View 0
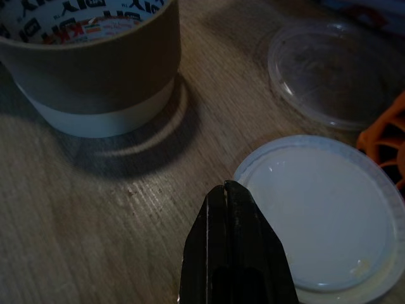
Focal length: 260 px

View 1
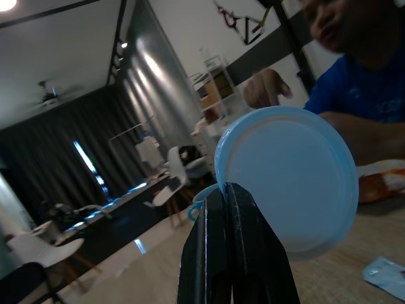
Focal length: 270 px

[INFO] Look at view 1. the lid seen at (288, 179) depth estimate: 13.3 centimetres.
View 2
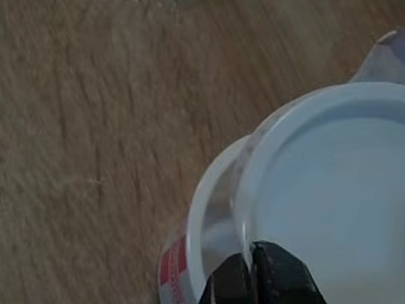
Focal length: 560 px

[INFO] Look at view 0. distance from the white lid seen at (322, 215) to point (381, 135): 4.7 centimetres.
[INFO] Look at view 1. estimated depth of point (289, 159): 13.5 centimetres.
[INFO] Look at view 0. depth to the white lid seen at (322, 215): 11.9 centimetres.
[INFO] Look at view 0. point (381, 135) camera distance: 12.0 centimetres.
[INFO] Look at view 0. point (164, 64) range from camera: 12.0 centimetres.
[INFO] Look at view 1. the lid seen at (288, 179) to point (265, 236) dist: 6.5 centimetres.
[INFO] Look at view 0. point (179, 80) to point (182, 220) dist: 8.6 centimetres.
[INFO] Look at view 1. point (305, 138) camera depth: 13.7 centimetres.
